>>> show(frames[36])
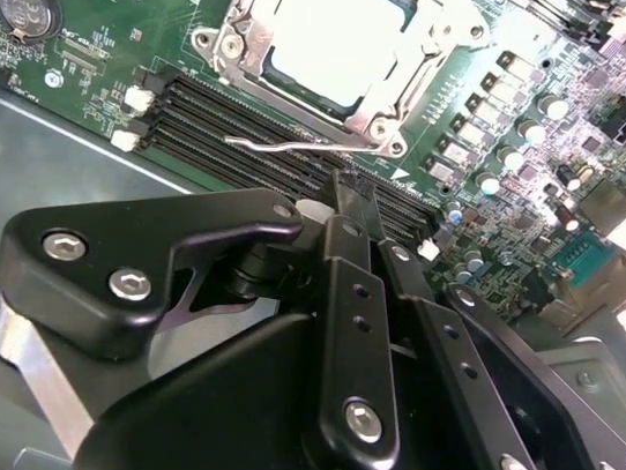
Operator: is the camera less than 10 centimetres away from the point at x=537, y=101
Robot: no
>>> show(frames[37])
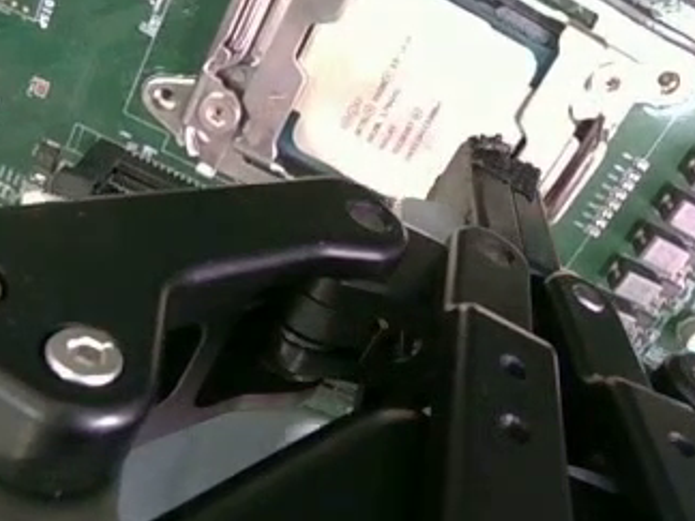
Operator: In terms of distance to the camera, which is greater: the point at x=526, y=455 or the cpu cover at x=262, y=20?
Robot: the cpu cover at x=262, y=20
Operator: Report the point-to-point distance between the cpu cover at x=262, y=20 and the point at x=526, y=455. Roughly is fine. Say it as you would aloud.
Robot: twelve centimetres
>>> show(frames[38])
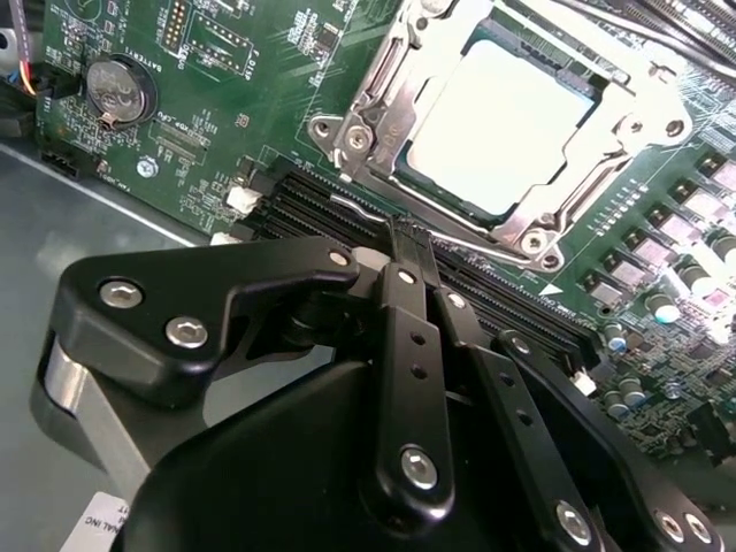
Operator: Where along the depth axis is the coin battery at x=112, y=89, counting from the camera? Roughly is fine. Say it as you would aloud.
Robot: fifteen centimetres
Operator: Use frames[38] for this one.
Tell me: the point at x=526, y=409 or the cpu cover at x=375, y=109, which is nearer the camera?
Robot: the point at x=526, y=409
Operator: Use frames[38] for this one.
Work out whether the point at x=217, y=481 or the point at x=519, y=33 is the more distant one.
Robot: the point at x=519, y=33
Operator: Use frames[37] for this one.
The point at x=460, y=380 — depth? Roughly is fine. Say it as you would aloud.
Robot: nine centimetres
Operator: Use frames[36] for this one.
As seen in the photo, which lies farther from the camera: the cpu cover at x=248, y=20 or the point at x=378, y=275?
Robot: the cpu cover at x=248, y=20
